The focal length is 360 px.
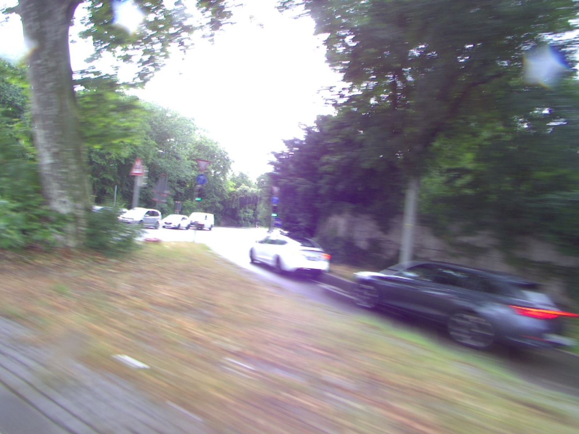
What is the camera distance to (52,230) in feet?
27.4

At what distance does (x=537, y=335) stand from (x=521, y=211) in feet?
29.8

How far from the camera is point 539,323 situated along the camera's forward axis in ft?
19.7

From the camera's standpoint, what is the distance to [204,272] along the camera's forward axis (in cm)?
931

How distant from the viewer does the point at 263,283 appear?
9.05 m

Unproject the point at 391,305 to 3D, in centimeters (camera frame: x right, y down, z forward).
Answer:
(231, 194, 820)

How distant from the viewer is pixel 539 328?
5.95 m

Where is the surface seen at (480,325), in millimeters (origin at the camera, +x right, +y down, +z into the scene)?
(3463, 1903, 6584)

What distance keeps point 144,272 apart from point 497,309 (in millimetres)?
7098

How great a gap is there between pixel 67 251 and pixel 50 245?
43cm

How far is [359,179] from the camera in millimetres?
17726

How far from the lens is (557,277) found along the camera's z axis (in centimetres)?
1226

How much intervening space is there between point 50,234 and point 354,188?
14077 mm

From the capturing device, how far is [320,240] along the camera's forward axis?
18831 millimetres

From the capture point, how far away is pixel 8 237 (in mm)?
6511

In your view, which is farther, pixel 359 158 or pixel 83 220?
pixel 359 158

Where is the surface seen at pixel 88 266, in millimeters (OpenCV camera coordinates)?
(-4457, 1055, 7694)

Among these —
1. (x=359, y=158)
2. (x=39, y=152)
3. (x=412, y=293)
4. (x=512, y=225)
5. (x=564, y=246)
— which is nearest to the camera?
(x=412, y=293)

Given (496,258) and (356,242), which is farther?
(356,242)

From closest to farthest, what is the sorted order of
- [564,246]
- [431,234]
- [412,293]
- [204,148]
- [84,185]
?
[412,293]
[84,185]
[564,246]
[431,234]
[204,148]

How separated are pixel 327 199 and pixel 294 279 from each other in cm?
693

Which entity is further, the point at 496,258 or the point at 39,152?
the point at 496,258

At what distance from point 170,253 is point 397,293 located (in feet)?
25.1
